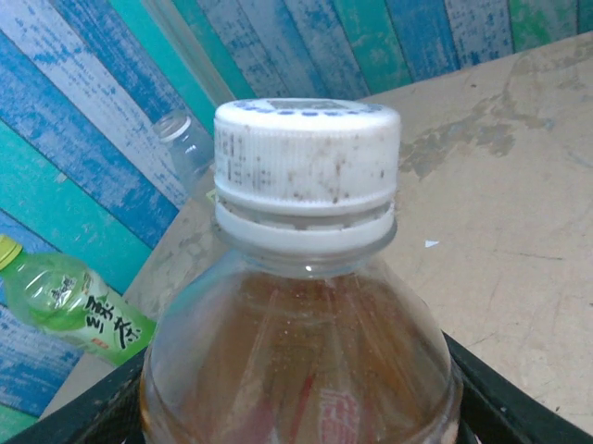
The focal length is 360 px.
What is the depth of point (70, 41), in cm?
57.0
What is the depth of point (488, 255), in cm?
32.1
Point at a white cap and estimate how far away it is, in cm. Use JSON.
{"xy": [306, 178], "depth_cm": 4.6}
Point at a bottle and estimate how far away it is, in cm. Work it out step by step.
Position in the image: (58, 296)
Endpoints: (53, 335), (85, 265)
Apparent size = √((85 − 53)² + (335 − 265)²) = 77 px
Physical size ≈ 6.5 cm
Depth = focal length × physical size ÷ apparent size = 360 × 6.5 ÷ 77 = 30.4 cm
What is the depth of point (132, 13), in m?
0.665
